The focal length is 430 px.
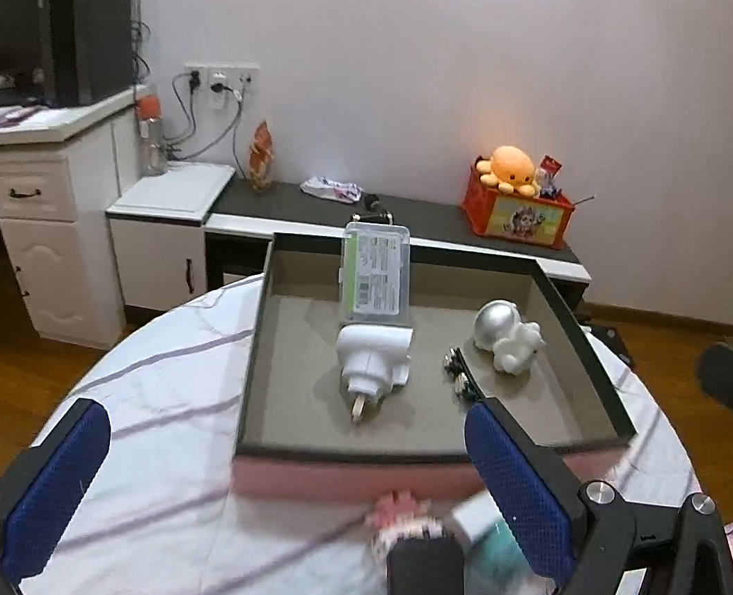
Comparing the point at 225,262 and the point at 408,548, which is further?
the point at 225,262

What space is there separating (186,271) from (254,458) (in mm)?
1063

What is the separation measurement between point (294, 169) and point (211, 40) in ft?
1.701

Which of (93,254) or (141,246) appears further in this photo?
(141,246)

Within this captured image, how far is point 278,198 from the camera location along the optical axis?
129.1cm

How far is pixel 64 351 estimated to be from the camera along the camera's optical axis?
1114 millimetres

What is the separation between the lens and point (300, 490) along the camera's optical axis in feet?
0.780

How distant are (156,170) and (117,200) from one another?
0.661ft

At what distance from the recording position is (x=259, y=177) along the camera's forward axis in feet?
4.225

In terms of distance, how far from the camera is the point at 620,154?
1.375m

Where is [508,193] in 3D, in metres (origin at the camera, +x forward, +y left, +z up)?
(1.217, -0.436, 0.301)

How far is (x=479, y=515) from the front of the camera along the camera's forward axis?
0.224 metres

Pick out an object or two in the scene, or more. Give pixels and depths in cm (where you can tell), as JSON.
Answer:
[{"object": "dark-rimmed tray", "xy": [251, 376]}, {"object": "clear floss box", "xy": [375, 273]}, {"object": "low dark-topped cabinet", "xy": [433, 217], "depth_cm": 135.3}, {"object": "black hair clip", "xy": [457, 373], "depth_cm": 35.3}, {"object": "white plug adapter", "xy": [373, 363], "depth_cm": 30.2}, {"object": "red box", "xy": [514, 198], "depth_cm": 123.6}]

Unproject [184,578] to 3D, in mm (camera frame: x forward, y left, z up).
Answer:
(188, 93, -161)

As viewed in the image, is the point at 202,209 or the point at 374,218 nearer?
the point at 202,209

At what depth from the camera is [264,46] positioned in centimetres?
113.5

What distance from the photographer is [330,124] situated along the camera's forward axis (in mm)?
1302

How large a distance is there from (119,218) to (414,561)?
1.168 meters
